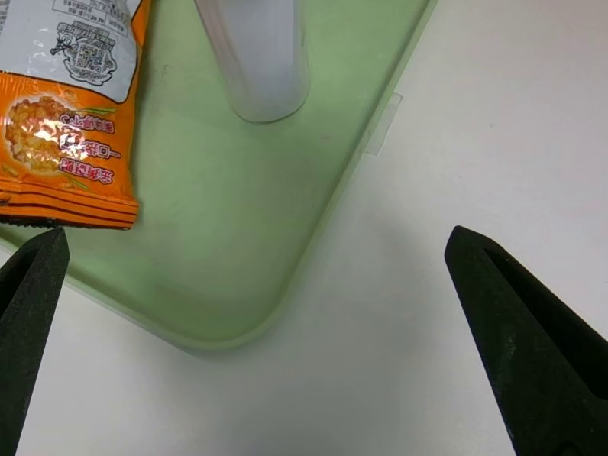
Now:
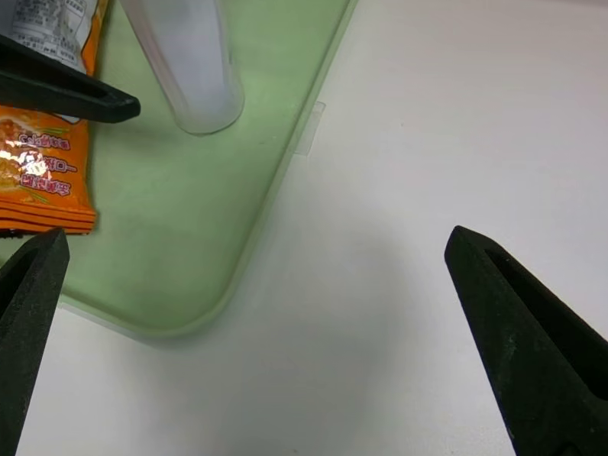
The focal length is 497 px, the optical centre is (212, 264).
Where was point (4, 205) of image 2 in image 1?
[41, 190]
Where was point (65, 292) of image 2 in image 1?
[101, 290]
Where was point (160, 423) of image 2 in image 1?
[196, 440]
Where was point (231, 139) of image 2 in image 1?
[293, 130]
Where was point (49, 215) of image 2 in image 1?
[88, 203]
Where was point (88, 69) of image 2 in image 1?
[138, 41]
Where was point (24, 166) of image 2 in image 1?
[64, 150]
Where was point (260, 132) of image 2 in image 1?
[326, 124]
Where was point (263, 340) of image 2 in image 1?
[315, 360]
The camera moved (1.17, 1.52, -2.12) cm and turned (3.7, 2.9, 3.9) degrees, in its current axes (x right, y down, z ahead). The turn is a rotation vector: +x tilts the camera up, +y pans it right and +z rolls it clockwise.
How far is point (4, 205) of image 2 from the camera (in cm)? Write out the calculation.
Same point in image 1: (41, 190)
Lens distortion: small
Corrected for the turn = (41, 190) rotated by (-3.7, -2.9, -3.9) degrees = (10, 234)
Parallax in y = 234 - 205 = 29 px
Pixels from centre = 234 - 264 = -30 px
Depth = (focal length * move down - pixels from centre * move ahead) / parallax = (497 * 1.52 - (-30) * (-2.12)) / 29 = (755.44 - 63.6) / 29 = 691.84 / 29 = 23.9 cm
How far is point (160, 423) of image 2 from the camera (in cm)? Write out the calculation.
Same point in image 1: (196, 440)
Lens distortion: small
Corrected for the turn = (196, 440) rotated by (-3.7, -2.9, -3.9) degrees = (184, 479)
Parallax in y = 479 - 423 = 56 px
Pixels from centre = 479 - 264 = 215 px
Depth = (focal length * move down - pixels from centre * move ahead) / parallax = (497 * 1.52 - 215 * (-2.12)) / 56 = (755.44 - (-455.8)) / 56 = 1211.24 / 56 = 21.6 cm
